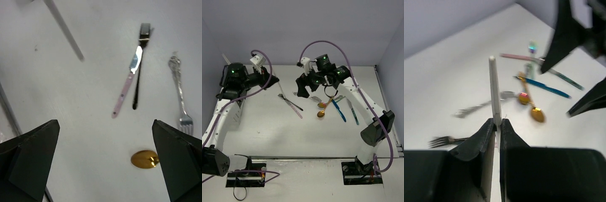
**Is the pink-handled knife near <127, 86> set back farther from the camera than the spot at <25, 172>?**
Yes.

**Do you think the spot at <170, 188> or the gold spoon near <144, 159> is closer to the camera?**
The spot at <170, 188>.

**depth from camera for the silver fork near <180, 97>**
37.5 cm.

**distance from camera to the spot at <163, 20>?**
38.7 cm.

